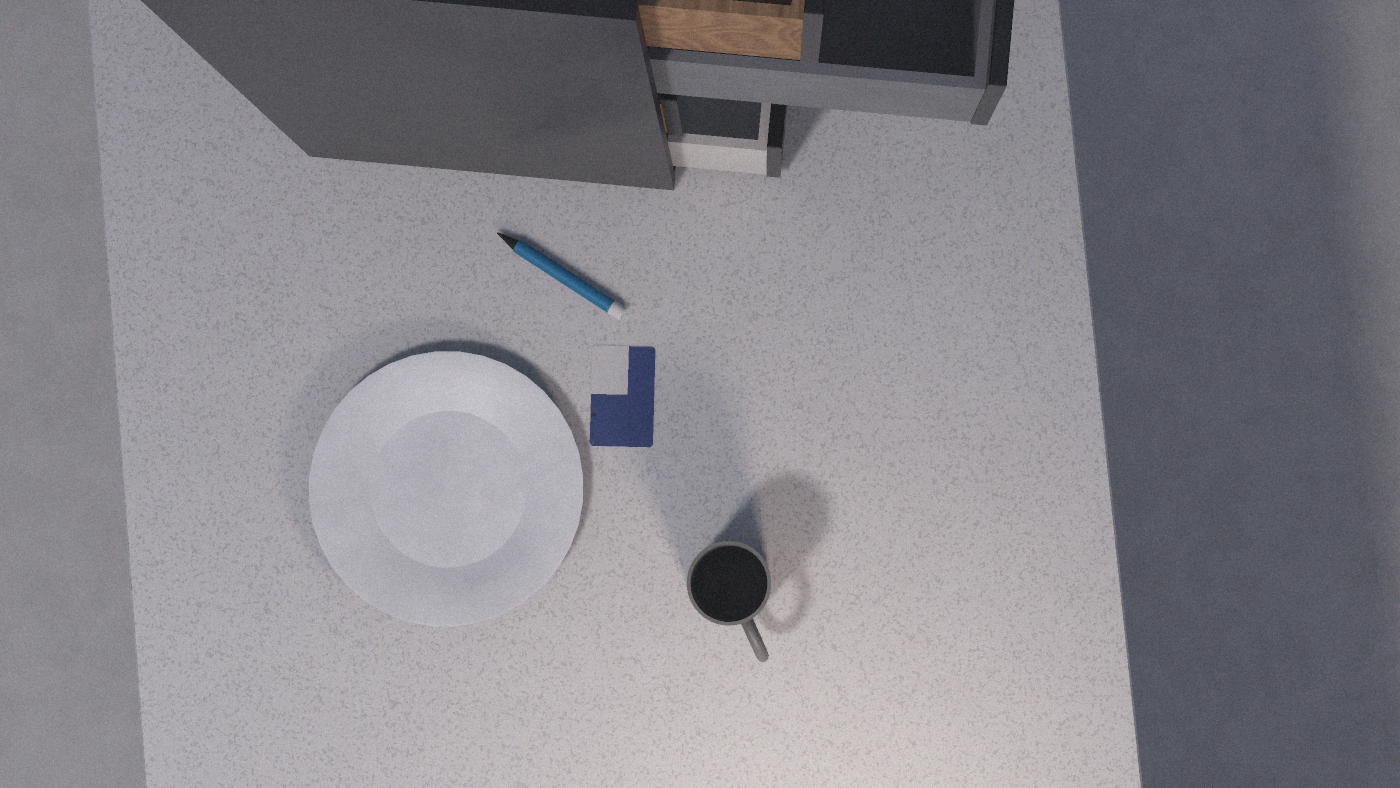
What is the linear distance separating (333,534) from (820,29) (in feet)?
2.485

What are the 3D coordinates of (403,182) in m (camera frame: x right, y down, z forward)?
(-0.255, -0.182, 2.089)

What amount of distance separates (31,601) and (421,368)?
2.859 feet

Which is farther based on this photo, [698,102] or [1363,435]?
[1363,435]

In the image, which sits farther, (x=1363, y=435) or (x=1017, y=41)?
(x=1363, y=435)

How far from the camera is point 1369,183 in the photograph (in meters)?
2.713

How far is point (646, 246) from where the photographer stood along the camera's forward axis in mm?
2079

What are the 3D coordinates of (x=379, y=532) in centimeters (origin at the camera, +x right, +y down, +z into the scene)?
(-27.3, 11.8, 206.2)

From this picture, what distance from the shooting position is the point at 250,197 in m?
2.091

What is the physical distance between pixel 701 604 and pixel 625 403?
0.183m

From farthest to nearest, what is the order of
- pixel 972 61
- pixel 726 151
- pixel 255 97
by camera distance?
pixel 726 151
pixel 255 97
pixel 972 61

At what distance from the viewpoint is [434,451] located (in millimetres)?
2067

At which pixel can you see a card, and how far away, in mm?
(622,396), 2069 mm

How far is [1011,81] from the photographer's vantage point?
6.830ft

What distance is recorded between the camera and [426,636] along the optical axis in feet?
6.756

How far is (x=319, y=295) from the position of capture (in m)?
2.083

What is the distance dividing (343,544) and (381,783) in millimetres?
205

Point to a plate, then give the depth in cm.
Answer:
(446, 488), 206.4 cm

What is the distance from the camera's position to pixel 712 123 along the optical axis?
2.071 meters
